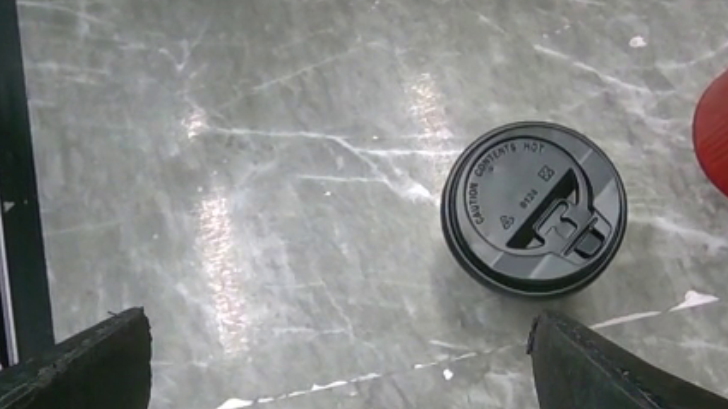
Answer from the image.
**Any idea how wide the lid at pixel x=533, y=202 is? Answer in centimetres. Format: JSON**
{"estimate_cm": 8.7}

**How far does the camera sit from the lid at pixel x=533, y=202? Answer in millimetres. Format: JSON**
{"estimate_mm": 327}

